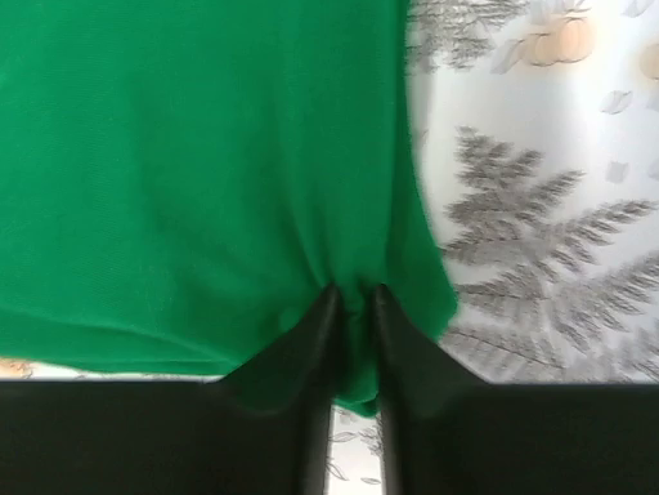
In this image, the depth of point (569, 175) is roughly 13.4 centimeters.
The photo places point (390, 116) at a depth of 13.7 centimeters.
The distance between the lens and point (104, 310) is 16.5 centimeters.
